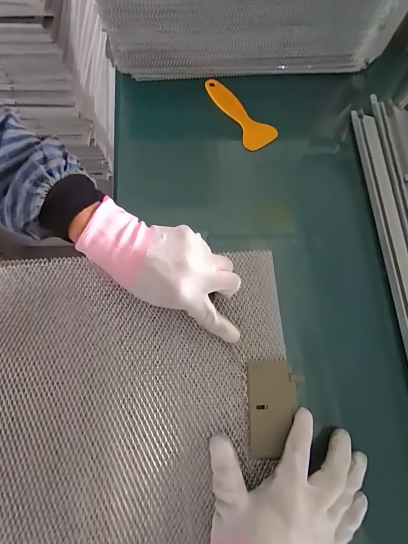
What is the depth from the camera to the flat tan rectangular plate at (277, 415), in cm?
29.1
